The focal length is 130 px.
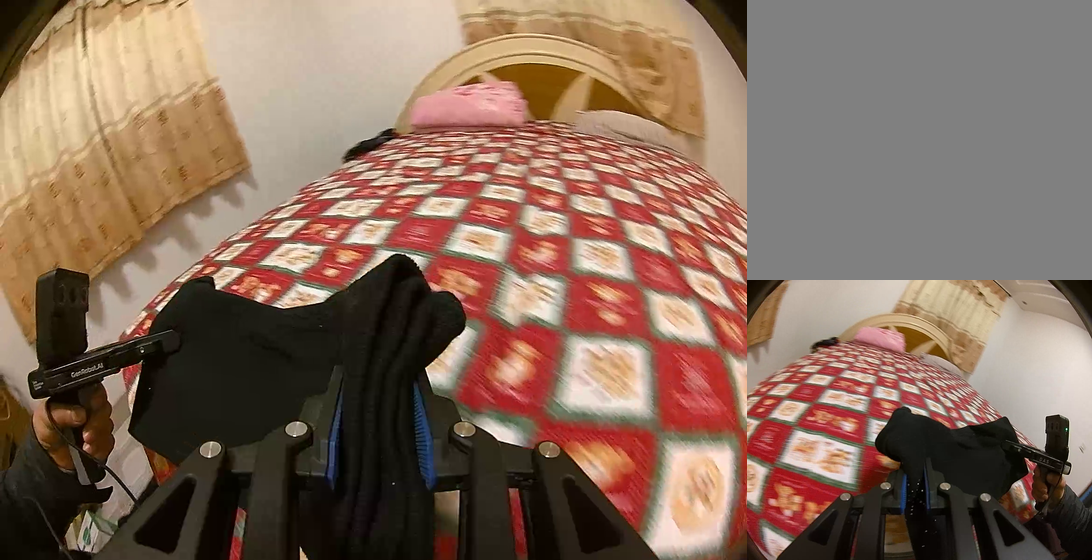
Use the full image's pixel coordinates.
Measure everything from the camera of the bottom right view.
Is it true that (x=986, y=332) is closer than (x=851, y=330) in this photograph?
No

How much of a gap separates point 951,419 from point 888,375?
35.0cm

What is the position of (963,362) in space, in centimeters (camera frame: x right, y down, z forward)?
(73.8, -99.0, 176.3)

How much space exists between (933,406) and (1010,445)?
319mm

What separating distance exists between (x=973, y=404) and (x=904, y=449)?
81.6 centimetres

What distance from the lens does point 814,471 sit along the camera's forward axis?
0.15m

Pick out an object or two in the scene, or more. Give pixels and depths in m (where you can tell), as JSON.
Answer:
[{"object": "pink pillow", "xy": [880, 338], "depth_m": 1.116}, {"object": "red quilted bed", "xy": [818, 418], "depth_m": 0.231}, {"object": "white wall", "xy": [1038, 370]}, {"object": "grey pillow", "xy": [941, 362], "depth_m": 1.511}, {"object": "black pants", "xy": [954, 450]}]

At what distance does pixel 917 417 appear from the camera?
0.15 metres

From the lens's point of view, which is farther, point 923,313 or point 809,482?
point 923,313

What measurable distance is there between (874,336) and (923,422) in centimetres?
140.8

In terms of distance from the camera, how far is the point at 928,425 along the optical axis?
146 millimetres

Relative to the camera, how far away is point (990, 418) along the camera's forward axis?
70.9cm

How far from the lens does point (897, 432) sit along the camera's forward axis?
12.5cm

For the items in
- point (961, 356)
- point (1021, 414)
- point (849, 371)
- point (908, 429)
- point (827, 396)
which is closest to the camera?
point (908, 429)

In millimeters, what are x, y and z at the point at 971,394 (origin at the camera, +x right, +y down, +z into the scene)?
(484, -286, 1049)

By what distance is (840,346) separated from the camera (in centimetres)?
84.8

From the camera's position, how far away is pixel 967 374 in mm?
1958

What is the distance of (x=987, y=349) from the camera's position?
1.69 meters
